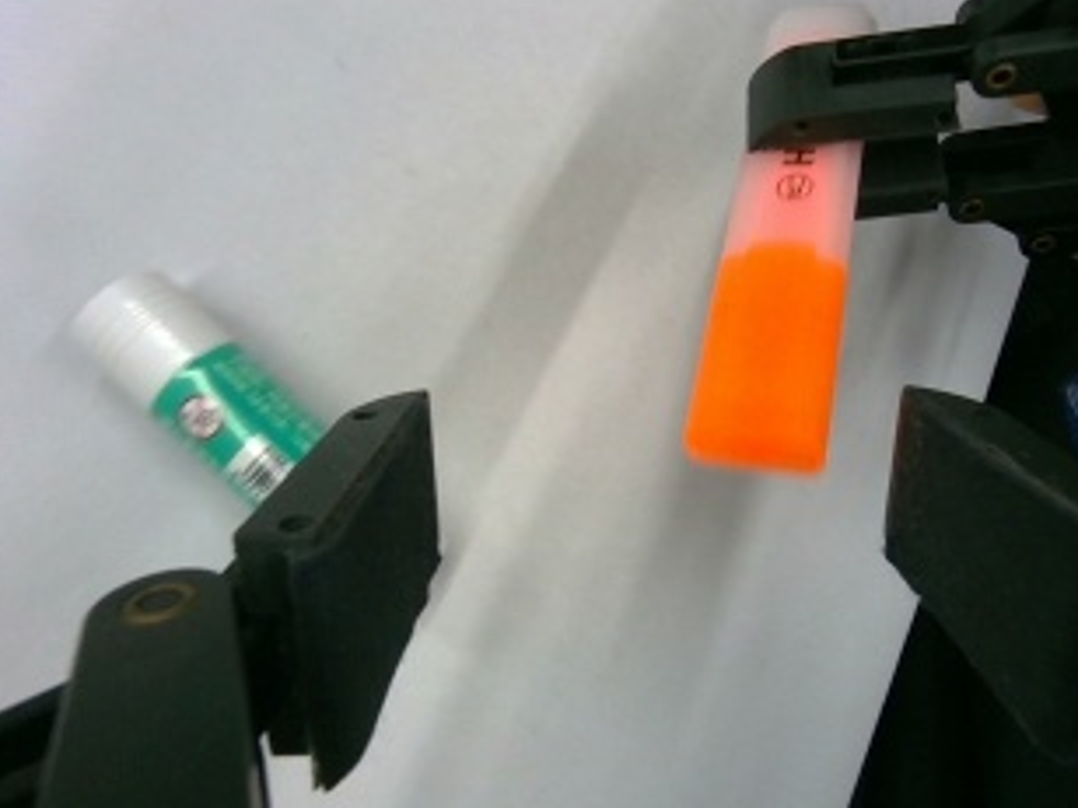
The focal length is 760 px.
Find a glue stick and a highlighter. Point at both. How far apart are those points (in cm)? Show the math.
Glue stick: pixel (148, 334), depth ≈ 16.8 cm
Highlighter: pixel (771, 330), depth ≈ 14.2 cm
Offset in the image plane ≈ 13.3 cm
Depth offset = 16.8 - 14.2 = 2.6 cm
Straight-line distance = √(offset in the image plane² + depth offset²) = √(13.3² + 2.6²) = 13.6 cm
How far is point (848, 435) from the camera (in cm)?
22.5
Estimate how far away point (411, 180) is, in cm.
21.1
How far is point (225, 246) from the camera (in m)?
0.198
